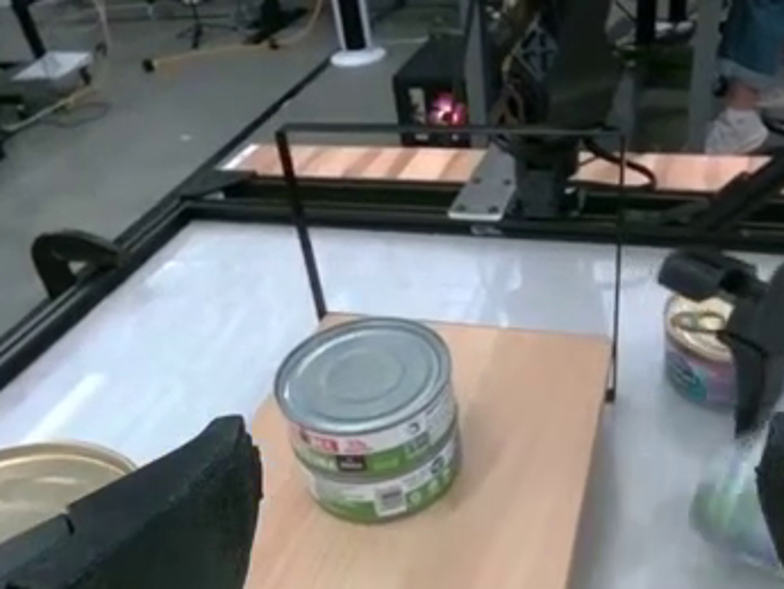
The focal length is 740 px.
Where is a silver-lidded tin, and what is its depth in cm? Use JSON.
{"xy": [367, 390], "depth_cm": 34.7}
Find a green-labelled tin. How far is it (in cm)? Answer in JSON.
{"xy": [380, 501], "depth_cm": 35.8}
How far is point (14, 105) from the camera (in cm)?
442.9
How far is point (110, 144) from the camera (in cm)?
385.8
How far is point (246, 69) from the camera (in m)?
4.75
